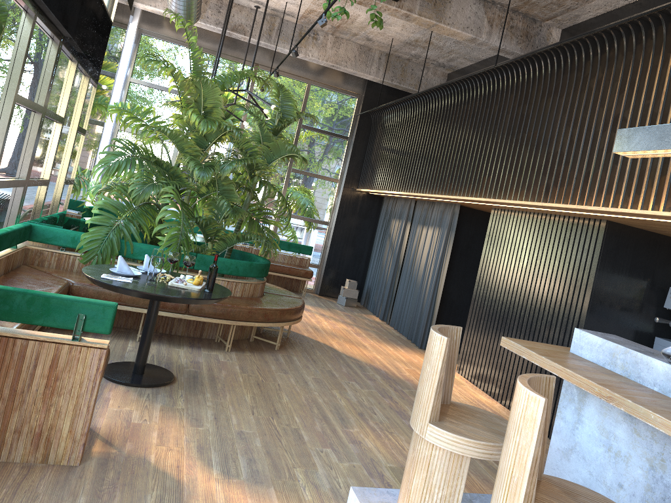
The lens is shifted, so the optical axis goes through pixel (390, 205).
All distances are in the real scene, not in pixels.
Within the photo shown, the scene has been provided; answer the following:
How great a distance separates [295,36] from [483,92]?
13.6ft

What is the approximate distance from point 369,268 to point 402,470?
6773 mm

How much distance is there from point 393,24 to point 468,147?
2.79 metres

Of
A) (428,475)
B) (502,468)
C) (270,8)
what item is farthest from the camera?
(270,8)

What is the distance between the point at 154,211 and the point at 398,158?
3988 mm

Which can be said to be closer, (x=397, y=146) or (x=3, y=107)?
(x=3, y=107)

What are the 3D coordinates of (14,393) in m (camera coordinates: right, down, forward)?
(-1.87, 0.94, 2.90)

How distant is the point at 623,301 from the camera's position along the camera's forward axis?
17.3 feet

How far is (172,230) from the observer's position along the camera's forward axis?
5481mm

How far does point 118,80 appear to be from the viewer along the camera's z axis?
9.29 meters

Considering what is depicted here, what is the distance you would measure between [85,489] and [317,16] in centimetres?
753

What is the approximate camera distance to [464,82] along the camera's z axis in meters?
7.14

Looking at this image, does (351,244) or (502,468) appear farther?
(351,244)

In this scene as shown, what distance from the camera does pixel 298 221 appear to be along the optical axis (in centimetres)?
1063

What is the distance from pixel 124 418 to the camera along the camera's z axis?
3.68 meters

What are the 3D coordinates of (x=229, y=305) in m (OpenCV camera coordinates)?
(-1.56, 0.97, 5.59)

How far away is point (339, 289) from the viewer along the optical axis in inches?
422

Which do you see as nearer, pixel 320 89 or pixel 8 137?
pixel 8 137

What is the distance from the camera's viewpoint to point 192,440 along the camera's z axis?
3.60m

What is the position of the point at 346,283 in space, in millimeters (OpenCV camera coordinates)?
(-769, 1371, 10184)

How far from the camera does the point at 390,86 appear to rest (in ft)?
34.3

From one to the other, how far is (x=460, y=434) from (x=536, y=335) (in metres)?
3.28

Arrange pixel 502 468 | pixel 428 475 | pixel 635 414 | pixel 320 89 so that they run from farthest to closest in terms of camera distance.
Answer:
pixel 320 89
pixel 428 475
pixel 635 414
pixel 502 468
